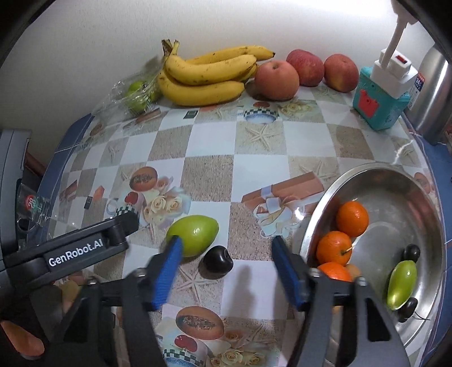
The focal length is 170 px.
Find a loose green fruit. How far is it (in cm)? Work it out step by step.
Position in the image: (195, 234)
Opposite edges: (174, 222), (208, 247)
Apparent size = √((208 - 174)² + (247 - 222)²) = 42 px
Physical size ≈ 4.0 cm
Depth = focal length × physical size / apparent size = 170 × 4.0 / 42 = 16.2 cm
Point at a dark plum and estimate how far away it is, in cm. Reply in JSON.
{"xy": [217, 261], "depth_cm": 15.0}
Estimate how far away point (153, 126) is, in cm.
27.6
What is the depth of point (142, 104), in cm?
28.7
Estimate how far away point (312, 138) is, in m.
0.203
